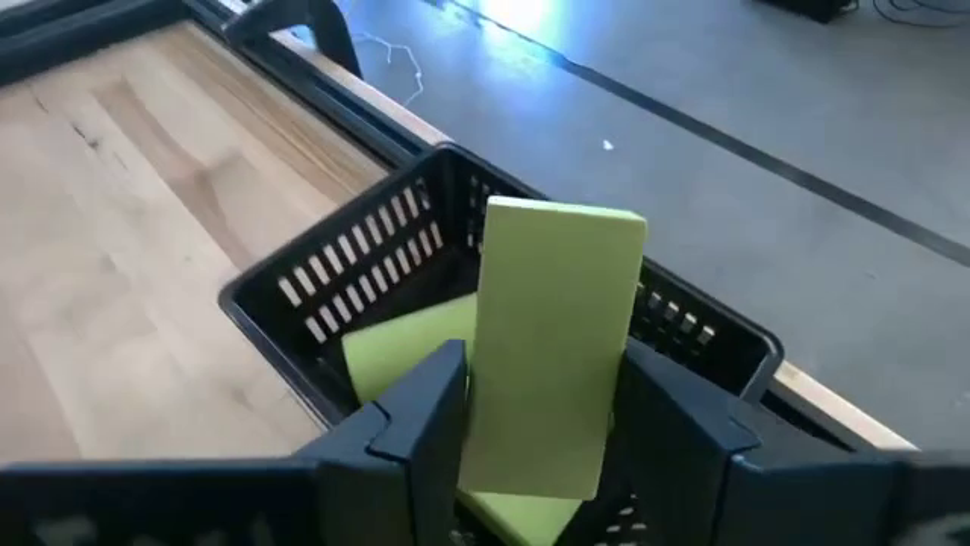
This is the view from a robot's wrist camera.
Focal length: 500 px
### To move the black bin @ (x=305, y=281) toward the middle of the image, do I slide it left or right?
right

### To drag the black bin @ (x=305, y=281) toward the middle of the image, which side of it do you hold, left or right?
right

